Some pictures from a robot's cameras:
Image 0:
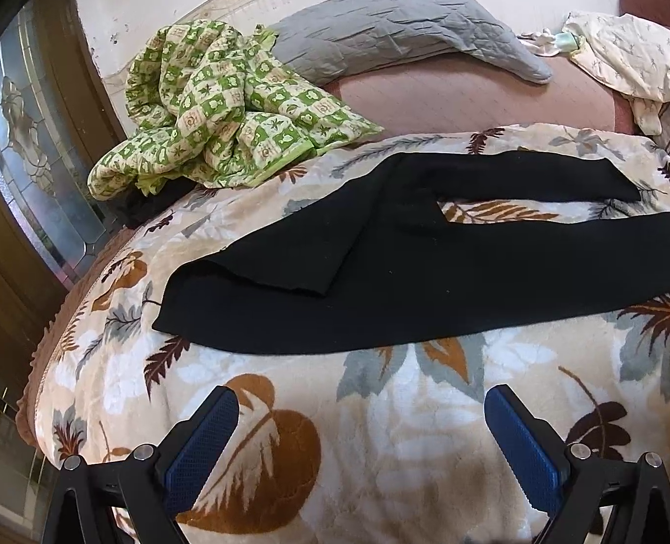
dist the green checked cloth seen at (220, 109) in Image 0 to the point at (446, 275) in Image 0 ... 49.7 centimeters
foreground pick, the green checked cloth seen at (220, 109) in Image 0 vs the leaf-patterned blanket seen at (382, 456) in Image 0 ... the leaf-patterned blanket
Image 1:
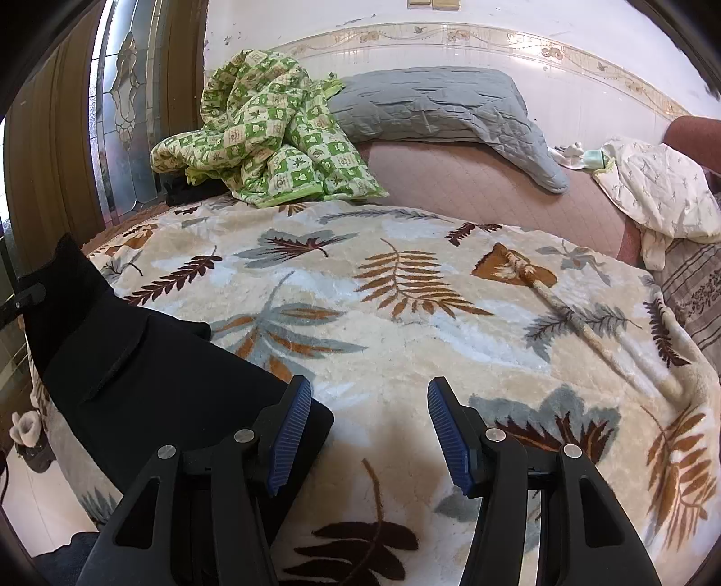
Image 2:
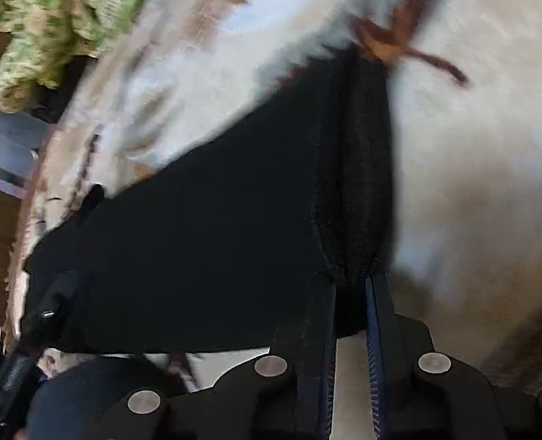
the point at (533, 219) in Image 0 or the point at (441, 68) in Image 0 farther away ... the point at (441, 68) in Image 0
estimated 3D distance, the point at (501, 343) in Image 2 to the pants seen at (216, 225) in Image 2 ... 13.4 centimeters
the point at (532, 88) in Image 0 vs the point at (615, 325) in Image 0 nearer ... the point at (615, 325) in Image 0
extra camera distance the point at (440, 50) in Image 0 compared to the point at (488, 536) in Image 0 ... 35.1 centimeters
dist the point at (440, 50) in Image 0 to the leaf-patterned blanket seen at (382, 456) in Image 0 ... 65.3 centimeters
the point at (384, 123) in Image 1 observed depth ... 51.5 centimeters
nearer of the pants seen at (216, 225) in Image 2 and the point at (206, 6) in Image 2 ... the pants seen at (216, 225) in Image 2
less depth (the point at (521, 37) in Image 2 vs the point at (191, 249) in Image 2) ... the point at (521, 37) in Image 2
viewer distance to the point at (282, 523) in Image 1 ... 11.3 centimeters
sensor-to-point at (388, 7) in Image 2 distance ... 17.5 centimeters
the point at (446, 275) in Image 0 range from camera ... 23.7 centimeters
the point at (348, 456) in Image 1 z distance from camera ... 15.0 centimeters
